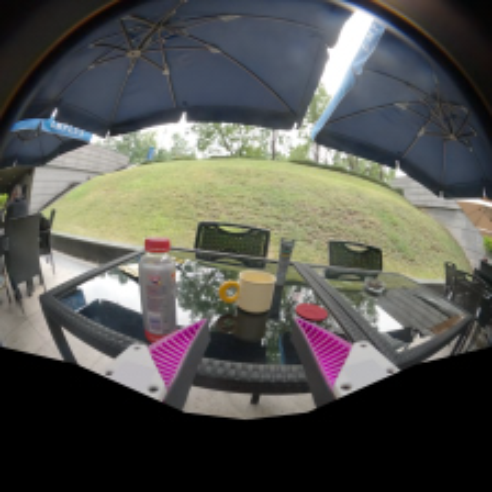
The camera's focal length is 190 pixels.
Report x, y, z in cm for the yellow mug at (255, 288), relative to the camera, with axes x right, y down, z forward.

(2.1, 9.6, 41.9)

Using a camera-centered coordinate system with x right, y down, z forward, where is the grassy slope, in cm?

(140.1, -87.5, 396.2)

